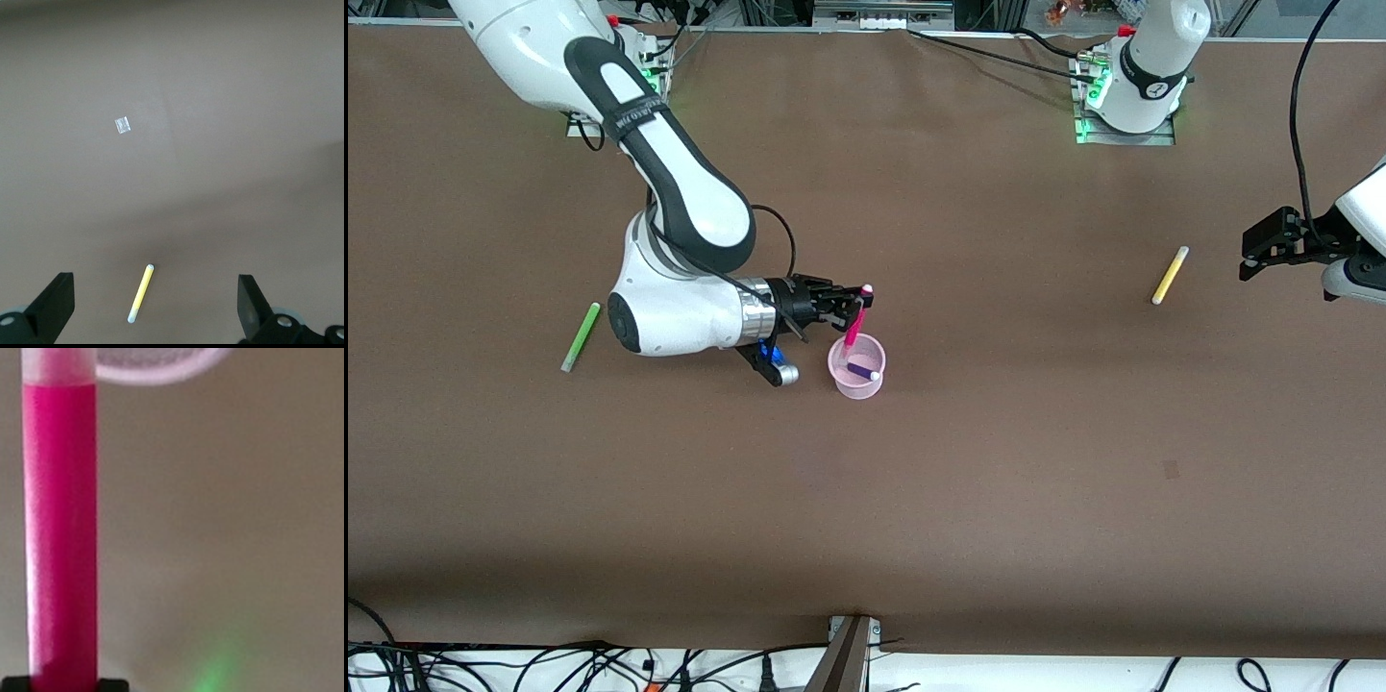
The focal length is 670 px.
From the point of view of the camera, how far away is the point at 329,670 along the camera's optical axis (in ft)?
1.674

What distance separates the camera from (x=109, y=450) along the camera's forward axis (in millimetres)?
385

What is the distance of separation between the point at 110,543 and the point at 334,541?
171mm

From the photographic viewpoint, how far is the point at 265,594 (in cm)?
45.3

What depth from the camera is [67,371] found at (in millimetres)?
126

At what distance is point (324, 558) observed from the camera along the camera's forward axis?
1.280 ft

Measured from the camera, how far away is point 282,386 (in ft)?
0.957

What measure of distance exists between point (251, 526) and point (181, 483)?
48mm

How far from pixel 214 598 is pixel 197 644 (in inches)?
3.93

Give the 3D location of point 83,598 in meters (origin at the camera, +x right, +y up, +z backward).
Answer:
(-0.019, -0.016, -0.140)

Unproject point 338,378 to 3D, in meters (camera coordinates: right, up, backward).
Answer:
(0.067, 0.058, -0.276)

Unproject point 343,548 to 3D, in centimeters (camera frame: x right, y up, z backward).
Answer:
(9.2, -1.5, -37.4)

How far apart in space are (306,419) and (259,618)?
0.217 meters

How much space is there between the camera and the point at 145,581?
51.1cm

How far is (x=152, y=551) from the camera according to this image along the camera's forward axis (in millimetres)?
466

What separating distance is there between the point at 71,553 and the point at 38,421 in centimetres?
2.8

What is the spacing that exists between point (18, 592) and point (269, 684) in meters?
0.247

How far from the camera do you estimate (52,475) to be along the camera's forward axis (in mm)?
132
